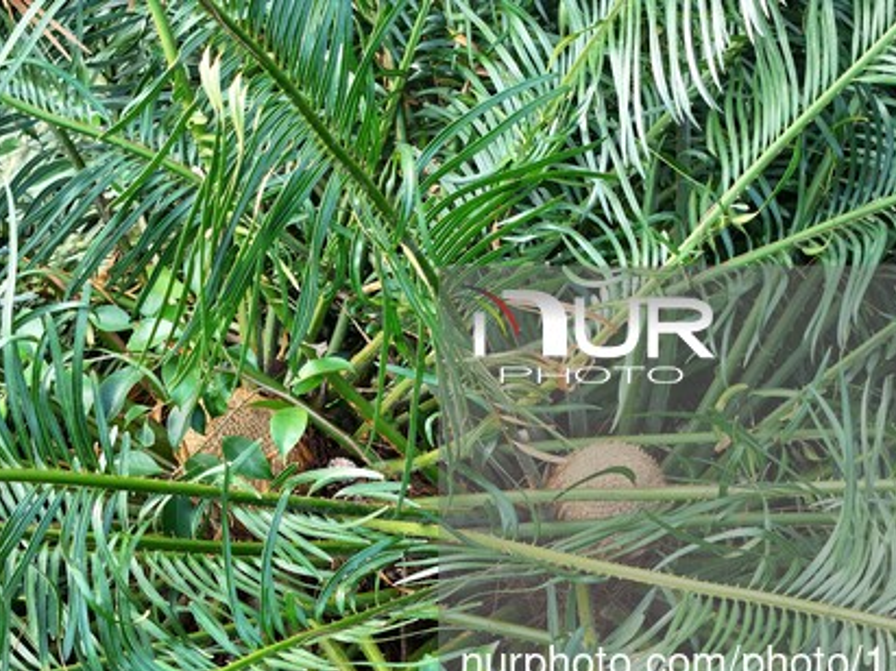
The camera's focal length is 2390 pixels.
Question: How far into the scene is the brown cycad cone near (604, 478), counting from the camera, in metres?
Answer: It's 2.464 metres away.

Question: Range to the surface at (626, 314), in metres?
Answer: Somewhere near 2.517 metres.

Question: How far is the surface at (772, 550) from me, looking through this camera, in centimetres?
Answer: Approximately 228.4 centimetres.

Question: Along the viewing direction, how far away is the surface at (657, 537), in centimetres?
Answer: 237.0 centimetres from the camera.

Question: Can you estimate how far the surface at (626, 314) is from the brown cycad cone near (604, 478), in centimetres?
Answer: Close to 18.2 centimetres.

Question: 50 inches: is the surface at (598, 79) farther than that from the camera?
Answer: yes

